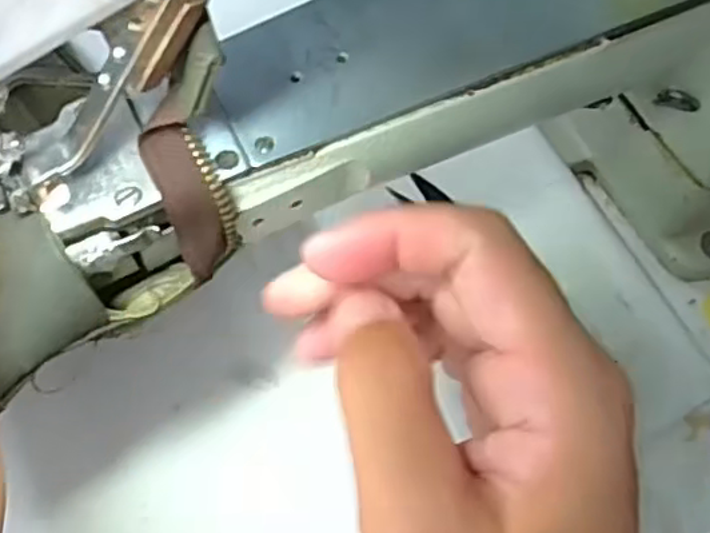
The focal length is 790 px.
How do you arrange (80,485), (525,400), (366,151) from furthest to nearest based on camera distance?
(80,485) > (366,151) > (525,400)

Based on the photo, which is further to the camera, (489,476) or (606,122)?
(606,122)

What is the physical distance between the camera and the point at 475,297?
189 millimetres

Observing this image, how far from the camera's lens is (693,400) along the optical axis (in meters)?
0.343

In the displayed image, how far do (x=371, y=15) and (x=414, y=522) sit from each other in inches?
5.79

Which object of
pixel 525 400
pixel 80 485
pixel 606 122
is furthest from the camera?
pixel 606 122

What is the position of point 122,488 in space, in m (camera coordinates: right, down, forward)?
(-0.091, 0.086, 0.322)

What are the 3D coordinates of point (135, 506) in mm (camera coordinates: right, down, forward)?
(-85, 92, 319)

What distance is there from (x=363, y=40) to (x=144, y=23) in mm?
77

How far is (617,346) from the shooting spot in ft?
1.117

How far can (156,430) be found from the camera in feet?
1.091

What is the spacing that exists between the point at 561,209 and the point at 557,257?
0.025 m

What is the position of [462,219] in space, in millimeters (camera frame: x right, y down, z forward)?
(26, -11, 190)

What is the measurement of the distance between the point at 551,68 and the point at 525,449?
121 mm

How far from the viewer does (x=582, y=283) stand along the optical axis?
0.342 m

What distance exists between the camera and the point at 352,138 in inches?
9.00

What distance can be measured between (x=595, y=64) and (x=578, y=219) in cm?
12.1

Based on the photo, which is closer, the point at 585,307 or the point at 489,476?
the point at 489,476

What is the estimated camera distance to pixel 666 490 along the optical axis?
35.0 centimetres

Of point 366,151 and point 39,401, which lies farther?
point 39,401

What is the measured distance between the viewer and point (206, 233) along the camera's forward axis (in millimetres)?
221

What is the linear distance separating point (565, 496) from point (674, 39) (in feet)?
0.525

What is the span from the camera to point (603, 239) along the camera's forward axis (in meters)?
0.355
